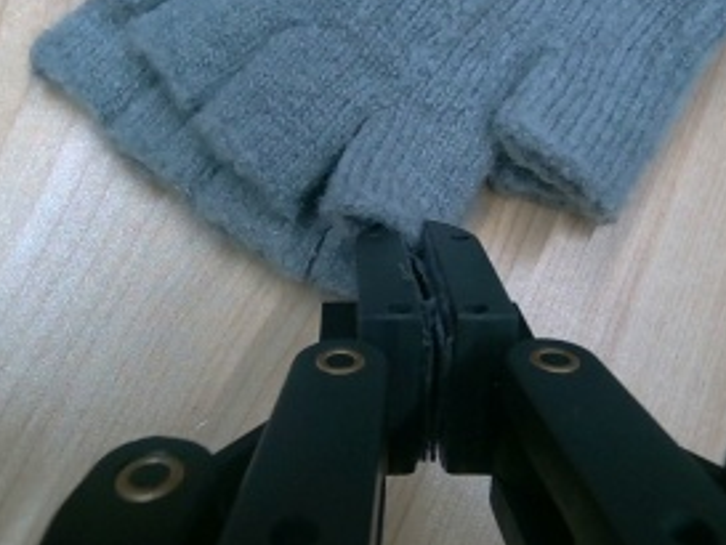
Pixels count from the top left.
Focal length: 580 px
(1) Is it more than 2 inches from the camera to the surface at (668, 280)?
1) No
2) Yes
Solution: 2) Yes
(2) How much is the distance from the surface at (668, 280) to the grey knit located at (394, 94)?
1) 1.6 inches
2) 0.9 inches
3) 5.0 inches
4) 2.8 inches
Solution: 4) 2.8 inches
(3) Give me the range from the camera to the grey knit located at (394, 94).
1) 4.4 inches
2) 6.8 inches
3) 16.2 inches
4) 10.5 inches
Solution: 1) 4.4 inches
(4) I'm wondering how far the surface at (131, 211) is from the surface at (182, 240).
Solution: 0.5 inches
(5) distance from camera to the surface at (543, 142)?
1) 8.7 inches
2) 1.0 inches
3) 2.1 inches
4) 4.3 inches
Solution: 4) 4.3 inches
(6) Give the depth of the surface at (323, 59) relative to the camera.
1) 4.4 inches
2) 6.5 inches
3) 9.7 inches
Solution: 1) 4.4 inches
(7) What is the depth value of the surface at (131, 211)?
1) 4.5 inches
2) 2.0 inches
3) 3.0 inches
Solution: 1) 4.5 inches
